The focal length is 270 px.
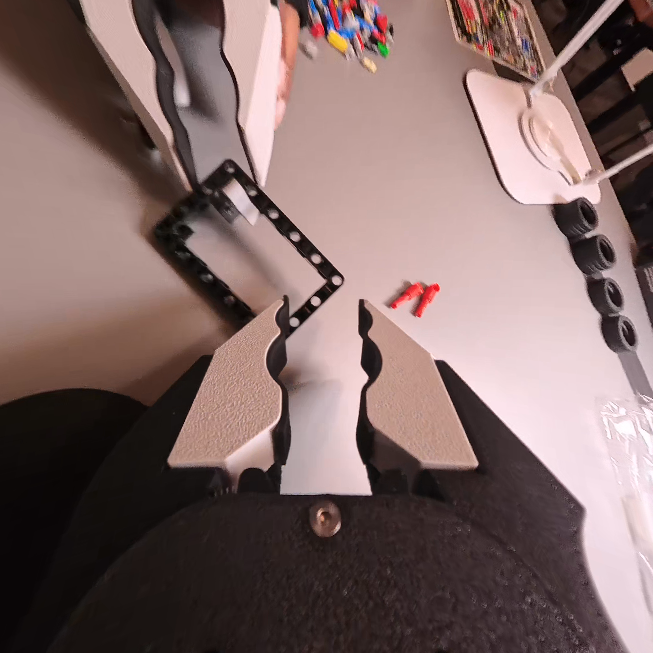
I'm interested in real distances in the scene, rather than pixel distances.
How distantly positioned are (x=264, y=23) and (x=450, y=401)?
0.157m

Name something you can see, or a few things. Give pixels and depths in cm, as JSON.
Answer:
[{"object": "printed sheet", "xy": [495, 35], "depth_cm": 36.6}]

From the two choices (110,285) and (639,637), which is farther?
(639,637)

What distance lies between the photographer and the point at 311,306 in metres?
0.147

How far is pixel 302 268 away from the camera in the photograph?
0.178 meters

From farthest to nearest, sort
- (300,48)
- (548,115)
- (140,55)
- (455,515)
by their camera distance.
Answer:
(548,115) → (300,48) → (140,55) → (455,515)

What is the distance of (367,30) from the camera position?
25.3 cm

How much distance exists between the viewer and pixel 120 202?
144mm

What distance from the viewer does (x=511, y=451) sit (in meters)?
0.065

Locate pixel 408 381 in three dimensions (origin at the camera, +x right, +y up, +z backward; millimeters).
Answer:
(25, -17, -84)

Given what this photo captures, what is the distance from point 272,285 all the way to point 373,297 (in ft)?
0.239

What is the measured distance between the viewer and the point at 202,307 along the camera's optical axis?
149 millimetres

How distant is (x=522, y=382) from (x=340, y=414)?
0.179 metres

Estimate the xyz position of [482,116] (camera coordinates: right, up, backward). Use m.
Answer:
(0.172, 0.231, -0.302)

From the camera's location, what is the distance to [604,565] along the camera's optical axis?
0.234 metres

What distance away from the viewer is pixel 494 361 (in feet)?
0.762

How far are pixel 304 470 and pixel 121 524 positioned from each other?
0.368 ft

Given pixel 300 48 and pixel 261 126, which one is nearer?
pixel 261 126
